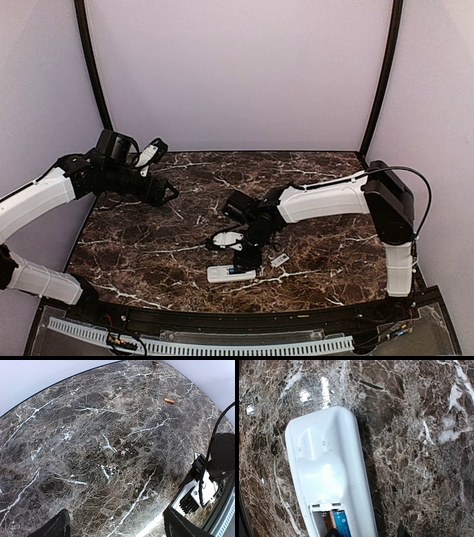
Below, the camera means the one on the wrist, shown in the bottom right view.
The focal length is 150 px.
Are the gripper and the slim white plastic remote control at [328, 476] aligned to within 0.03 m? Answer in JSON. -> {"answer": false}
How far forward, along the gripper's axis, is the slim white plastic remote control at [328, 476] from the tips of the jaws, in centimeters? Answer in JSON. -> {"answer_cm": 0.6}
